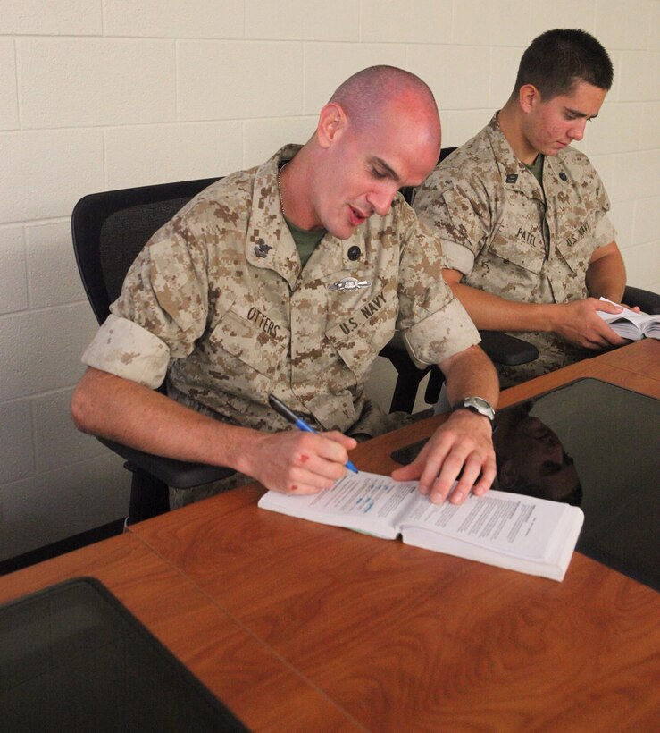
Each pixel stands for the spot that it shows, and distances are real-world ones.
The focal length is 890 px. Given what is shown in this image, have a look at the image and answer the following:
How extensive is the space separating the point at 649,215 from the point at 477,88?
1390mm

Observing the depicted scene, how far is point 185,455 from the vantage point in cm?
132

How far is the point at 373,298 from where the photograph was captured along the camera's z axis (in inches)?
66.0

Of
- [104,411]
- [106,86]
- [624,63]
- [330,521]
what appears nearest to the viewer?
[330,521]

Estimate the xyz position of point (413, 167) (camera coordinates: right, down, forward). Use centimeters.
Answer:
(14, -32, 144)

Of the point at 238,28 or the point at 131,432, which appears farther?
the point at 238,28

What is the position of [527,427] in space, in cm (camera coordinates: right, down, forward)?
(33, 10, 149)

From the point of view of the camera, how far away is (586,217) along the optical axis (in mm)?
2430

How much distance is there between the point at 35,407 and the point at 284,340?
854 millimetres

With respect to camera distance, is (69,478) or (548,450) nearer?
(548,450)

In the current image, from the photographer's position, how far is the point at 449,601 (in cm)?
102

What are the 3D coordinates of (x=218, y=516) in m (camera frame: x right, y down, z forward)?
(-0.15, 0.20, 1.19)

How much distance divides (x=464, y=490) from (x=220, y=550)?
35 centimetres

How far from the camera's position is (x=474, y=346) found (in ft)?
5.70

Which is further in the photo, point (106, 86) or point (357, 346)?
point (106, 86)

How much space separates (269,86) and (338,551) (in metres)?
1.60

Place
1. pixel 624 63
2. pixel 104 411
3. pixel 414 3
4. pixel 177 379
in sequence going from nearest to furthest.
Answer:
pixel 104 411, pixel 177 379, pixel 414 3, pixel 624 63

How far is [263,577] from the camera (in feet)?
3.45

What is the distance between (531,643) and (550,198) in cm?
160

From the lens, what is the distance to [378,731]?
82 centimetres

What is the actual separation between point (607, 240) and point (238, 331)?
1420 mm

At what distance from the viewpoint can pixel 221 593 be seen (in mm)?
1019

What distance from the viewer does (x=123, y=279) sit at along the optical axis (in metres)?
1.53
